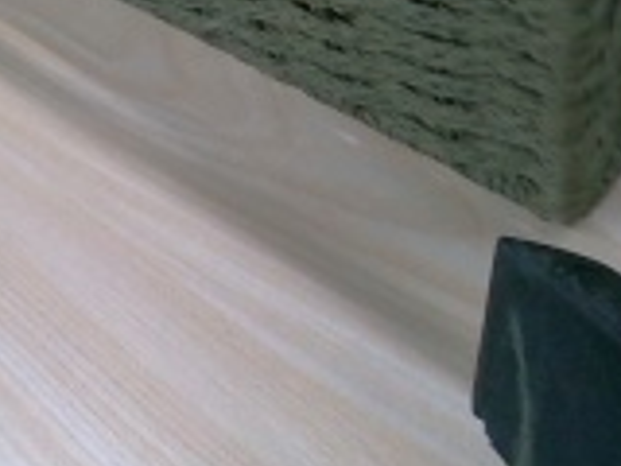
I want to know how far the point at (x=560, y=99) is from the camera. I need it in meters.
About 0.162 meters

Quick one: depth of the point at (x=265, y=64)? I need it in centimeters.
About 23.5 centimeters

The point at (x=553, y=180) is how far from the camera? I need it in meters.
About 0.188 meters

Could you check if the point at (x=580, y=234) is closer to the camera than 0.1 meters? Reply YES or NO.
NO

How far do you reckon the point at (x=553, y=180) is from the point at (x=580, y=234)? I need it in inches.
About 0.8 inches

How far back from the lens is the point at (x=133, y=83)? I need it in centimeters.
About 25.4 centimeters

